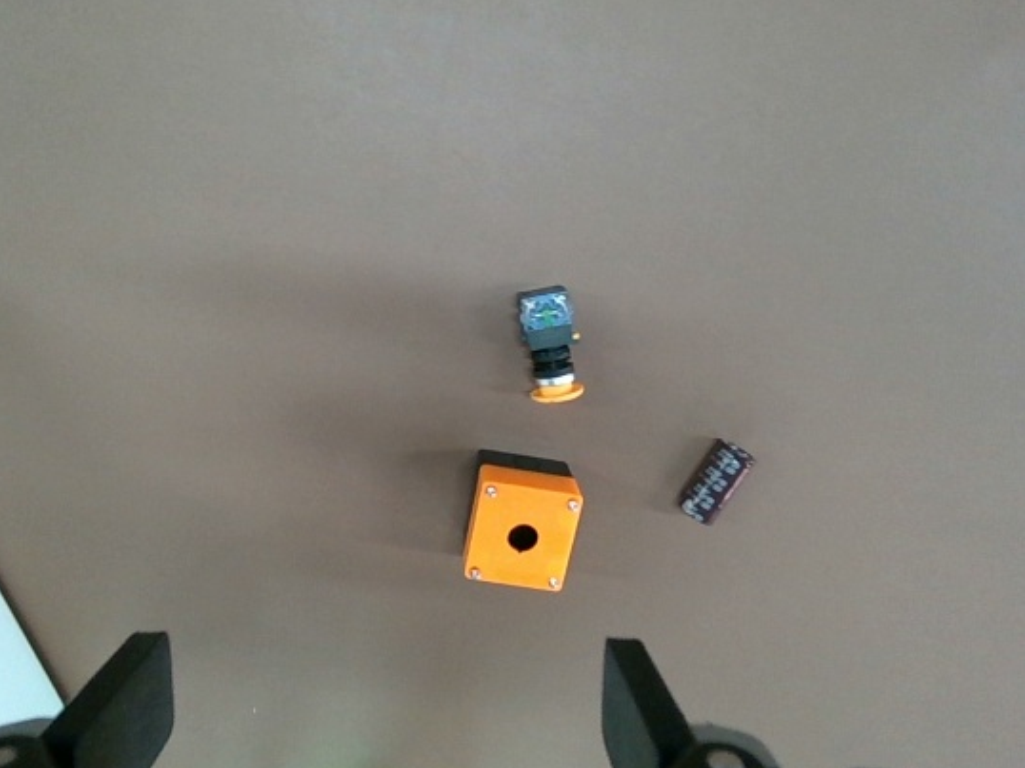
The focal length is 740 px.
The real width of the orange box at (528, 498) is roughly 7.4 cm.
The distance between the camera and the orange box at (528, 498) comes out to 51.6 cm.
